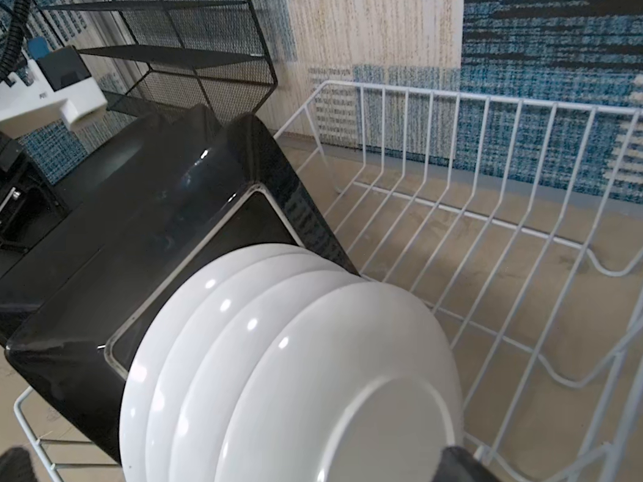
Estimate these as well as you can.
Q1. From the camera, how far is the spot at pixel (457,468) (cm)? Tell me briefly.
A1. Its depth is about 9.3 centimeters.

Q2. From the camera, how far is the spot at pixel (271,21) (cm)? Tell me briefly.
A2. Its depth is about 55.7 centimeters.

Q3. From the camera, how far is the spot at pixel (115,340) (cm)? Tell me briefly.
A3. Its depth is about 21.5 centimeters.

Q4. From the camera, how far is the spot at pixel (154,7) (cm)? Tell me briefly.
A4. Its depth is about 59.1 centimeters.

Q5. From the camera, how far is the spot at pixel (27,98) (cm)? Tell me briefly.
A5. Its depth is about 24.5 centimeters.

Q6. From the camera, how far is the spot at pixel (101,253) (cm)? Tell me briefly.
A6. Its depth is about 22.3 centimeters.

